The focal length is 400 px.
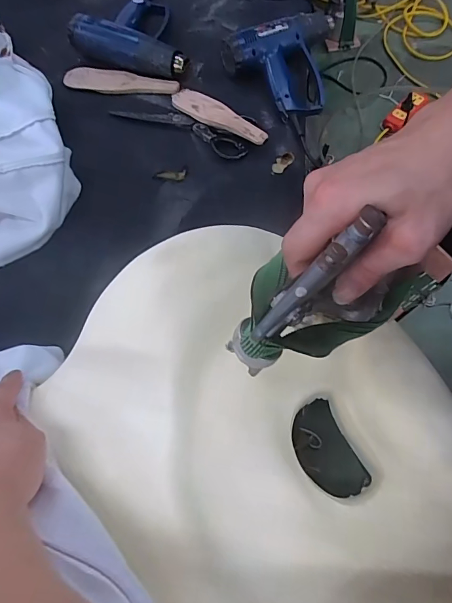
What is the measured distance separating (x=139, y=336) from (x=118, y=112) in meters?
0.495

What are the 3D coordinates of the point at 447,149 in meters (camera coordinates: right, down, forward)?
(0.137, -0.094, 0.224)

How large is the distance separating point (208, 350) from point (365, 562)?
0.883 feet

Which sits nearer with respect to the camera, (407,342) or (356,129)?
(407,342)

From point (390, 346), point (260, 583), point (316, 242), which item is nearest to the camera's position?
point (316, 242)

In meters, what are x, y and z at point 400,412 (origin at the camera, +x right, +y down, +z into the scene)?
(0.191, 0.118, 0.436)

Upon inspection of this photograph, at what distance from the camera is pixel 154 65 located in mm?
727

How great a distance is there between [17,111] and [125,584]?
618mm

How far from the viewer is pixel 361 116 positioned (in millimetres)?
1086

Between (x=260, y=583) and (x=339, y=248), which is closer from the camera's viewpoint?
(x=339, y=248)

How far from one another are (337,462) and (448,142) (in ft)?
2.241

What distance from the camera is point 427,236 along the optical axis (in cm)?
22.0

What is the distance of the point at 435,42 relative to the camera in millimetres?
1139

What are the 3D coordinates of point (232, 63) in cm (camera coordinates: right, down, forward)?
(1.3, -44.3, 69.0)

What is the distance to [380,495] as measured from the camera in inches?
18.11

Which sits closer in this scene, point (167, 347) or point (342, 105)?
point (167, 347)

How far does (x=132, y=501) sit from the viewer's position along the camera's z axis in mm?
412

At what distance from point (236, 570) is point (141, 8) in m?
1.008

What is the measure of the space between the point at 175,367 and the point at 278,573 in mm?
220

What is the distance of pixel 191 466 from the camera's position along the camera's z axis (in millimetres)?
431

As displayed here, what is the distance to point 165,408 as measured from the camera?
1.462 ft

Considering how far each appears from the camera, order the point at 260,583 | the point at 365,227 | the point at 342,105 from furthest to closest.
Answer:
the point at 342,105 → the point at 260,583 → the point at 365,227

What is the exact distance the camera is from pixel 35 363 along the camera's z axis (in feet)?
1.743
